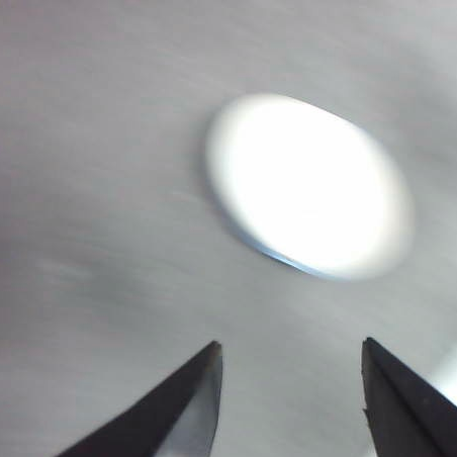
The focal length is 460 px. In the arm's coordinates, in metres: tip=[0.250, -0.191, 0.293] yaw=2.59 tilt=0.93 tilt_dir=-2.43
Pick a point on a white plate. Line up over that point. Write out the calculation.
White plate: pixel (308, 185)
Spot straight below the gripper: (159, 448)
Error right in the image ≈ 0.121 m
Error up in the image ≈ 0.262 m
Image right, in the arm's axes = (cos(yaw), sin(yaw)) = (cos(2.59), sin(2.59)) = (-0.852, 0.524)
Image up, in the arm's axes = (-sin(yaw), cos(yaw)) = (-0.524, -0.852)
Move = error right × image right + error up × image up = 0.121 × (-0.852, 0.524) + 0.262 × (-0.524, -0.852) = (-0.240, -0.160) m
New position = tip + move = (0.250, -0.191) + (-0.240, -0.160) = (0.010, -0.351) m
Length of the move = √((-0.240)² + (-0.160)²) = 0.288 m
Lined up before moving (within 0.02 m)? 0.288 ≥ 0.02, so no
